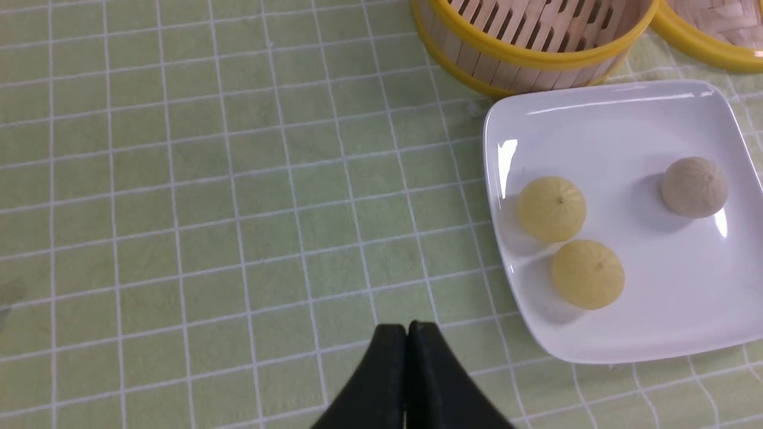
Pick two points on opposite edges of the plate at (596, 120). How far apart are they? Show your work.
Actual span ≈ 24.7 cm
Edge pixels: (612, 85), (644, 360)
Span in the image = sqrt((644 - 612)^2 + (360 - 85)^2) = 277 px
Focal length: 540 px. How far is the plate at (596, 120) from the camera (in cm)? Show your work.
Depth = focal length * actual span / span in the image = 540 * 24.7 / 277 = 48.2 cm
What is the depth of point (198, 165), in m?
0.47
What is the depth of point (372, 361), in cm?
9.6
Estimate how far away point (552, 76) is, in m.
0.47
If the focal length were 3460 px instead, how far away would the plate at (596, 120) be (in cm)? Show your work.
Depth = focal length * actual span / span in the image = 3460 * 24.7 / 277 = 308.5 cm
